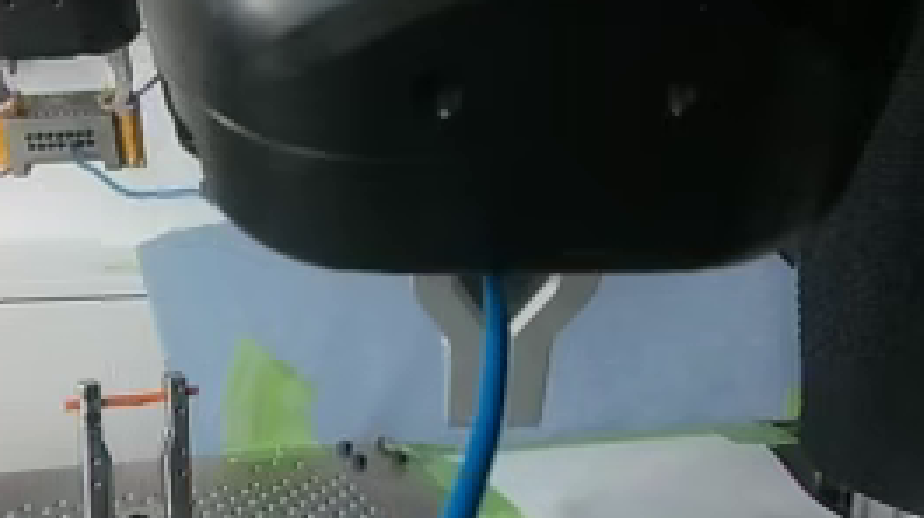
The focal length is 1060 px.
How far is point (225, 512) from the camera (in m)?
0.65
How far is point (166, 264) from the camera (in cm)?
111.5
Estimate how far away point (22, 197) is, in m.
1.30
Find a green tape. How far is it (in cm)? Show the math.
Location: (267, 393)
Endpoints: (269, 355), (269, 449)
Size in the image = 449 - 355 = 94 px
True size ≈ 6.9 cm
Distance = focal length · true size / size in the image = 1060 · 6.9 / 94 = 77.8 cm
